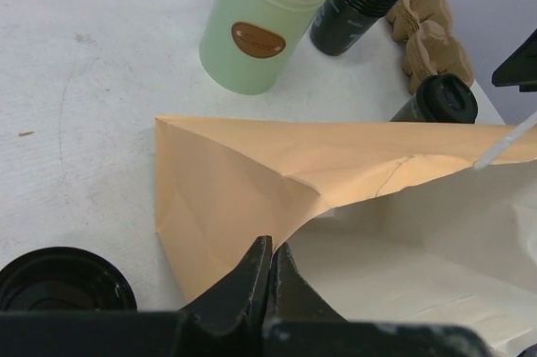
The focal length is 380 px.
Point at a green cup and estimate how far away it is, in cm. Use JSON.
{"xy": [260, 17], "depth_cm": 36.2}
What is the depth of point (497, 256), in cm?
26.0
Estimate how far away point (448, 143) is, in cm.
18.0
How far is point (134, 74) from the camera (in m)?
0.414
